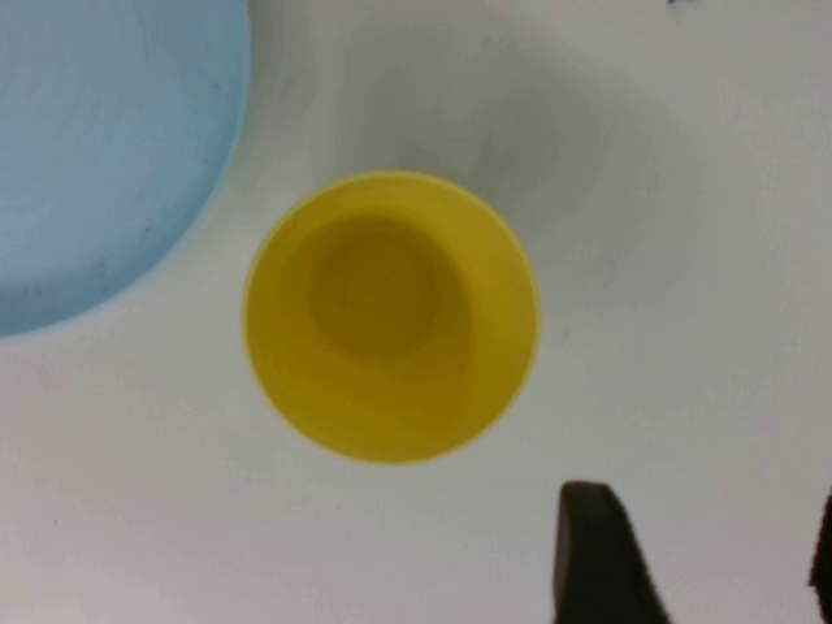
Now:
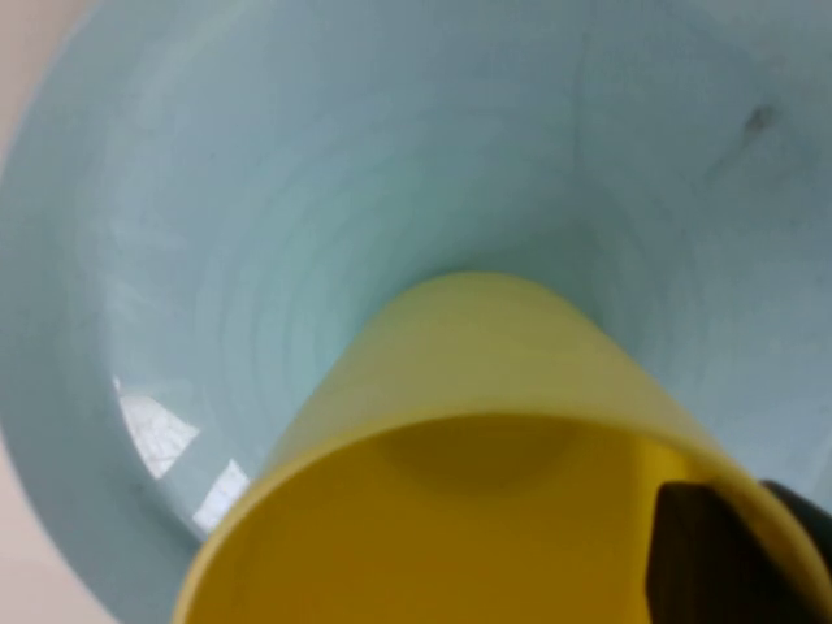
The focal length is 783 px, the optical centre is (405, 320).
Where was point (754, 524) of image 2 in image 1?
on the gripper
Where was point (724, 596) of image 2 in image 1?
on the gripper
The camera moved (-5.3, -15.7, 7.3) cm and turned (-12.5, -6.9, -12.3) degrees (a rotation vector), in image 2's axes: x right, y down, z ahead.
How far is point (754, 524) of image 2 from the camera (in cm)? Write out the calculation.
Same point in image 1: it moves with the camera, so can't triangulate
Depth by eye ≈ 10.2 cm
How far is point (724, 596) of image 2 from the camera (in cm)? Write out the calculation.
Same point in image 1: it moves with the camera, so can't triangulate
Depth by eye ≈ 8.3 cm
